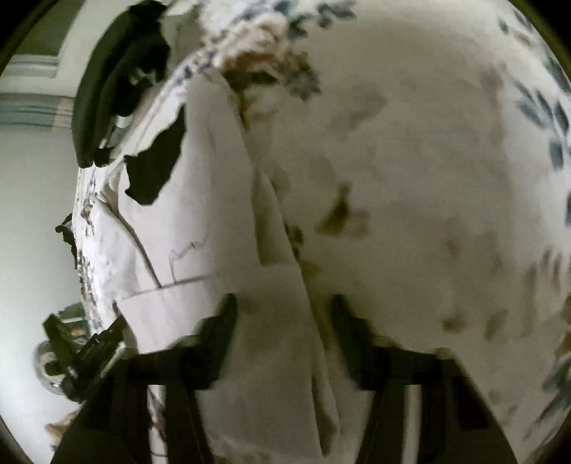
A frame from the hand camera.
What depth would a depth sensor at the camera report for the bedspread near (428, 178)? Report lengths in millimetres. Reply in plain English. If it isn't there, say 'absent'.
The camera sees the bedspread near (428, 178) at a depth of 98 mm.
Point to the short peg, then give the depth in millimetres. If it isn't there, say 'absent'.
absent
